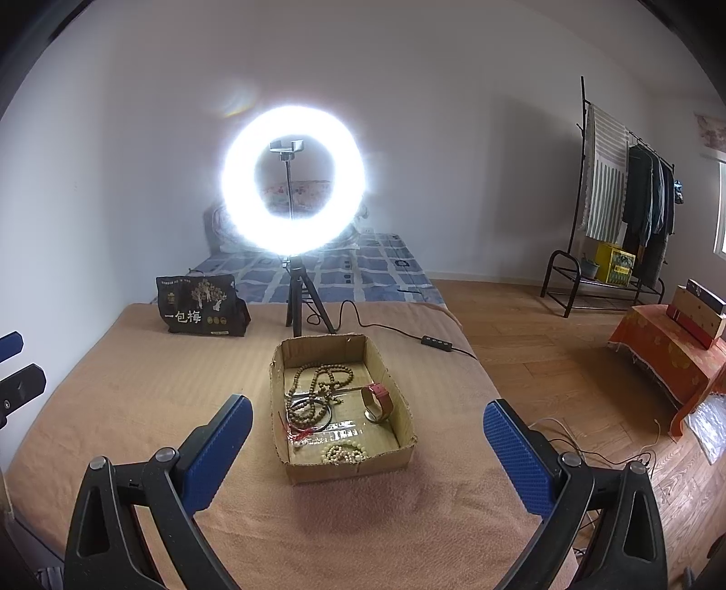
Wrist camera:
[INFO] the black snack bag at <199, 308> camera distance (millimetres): 572
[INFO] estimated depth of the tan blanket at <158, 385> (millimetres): 425
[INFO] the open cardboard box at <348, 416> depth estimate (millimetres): 412
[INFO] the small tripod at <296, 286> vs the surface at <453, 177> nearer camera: small tripod at <296, 286>
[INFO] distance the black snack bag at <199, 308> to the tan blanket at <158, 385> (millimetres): 214
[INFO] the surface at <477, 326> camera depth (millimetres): 1367
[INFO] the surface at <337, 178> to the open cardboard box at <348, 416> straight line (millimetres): 390
